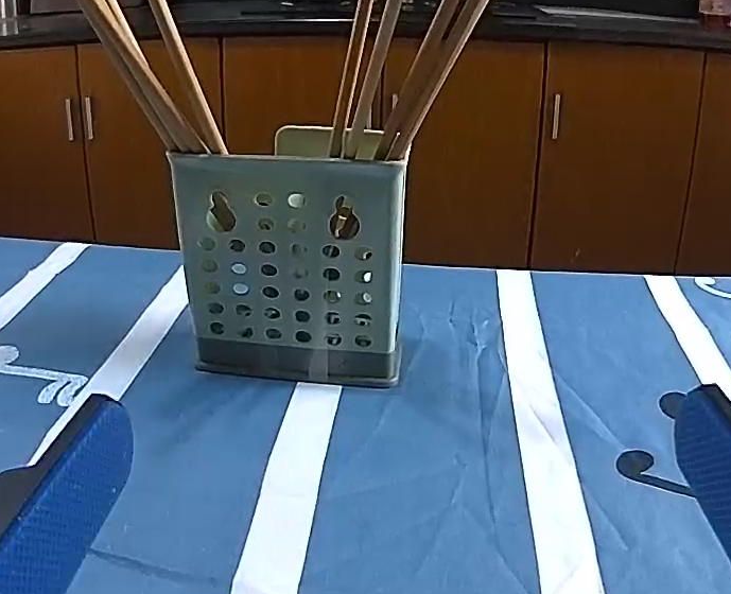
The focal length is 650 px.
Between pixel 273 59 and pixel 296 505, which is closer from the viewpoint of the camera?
pixel 296 505

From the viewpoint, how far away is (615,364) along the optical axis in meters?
0.419

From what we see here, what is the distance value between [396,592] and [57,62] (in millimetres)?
1574

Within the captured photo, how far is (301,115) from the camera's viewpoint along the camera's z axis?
4.878ft

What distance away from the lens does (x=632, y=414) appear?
0.369 meters

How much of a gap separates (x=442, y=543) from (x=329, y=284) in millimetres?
159

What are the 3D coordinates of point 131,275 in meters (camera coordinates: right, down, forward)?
(-0.197, -0.014, 0.529)

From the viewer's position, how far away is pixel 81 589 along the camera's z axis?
0.253 m

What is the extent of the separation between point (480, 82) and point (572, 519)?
129.6 centimetres

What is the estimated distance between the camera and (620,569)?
0.875ft

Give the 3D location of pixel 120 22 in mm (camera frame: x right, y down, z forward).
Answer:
(-125, -133, 291)

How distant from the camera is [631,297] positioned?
1.658ft

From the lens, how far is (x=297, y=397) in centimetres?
39.2

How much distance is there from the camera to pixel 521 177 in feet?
5.043

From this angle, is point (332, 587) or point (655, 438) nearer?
point (332, 587)

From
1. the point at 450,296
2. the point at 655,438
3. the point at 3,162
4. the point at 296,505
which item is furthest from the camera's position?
the point at 3,162

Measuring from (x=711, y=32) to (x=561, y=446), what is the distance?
1547mm

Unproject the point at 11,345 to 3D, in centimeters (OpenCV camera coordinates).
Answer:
(-25.5, 4.2, 42.4)

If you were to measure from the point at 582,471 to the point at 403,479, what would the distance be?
3.74 inches

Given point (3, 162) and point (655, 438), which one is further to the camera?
point (3, 162)

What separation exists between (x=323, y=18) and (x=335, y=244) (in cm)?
121.1

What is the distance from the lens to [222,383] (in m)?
0.401

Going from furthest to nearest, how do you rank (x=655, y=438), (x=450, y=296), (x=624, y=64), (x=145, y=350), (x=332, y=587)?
(x=624, y=64) → (x=450, y=296) → (x=145, y=350) → (x=655, y=438) → (x=332, y=587)
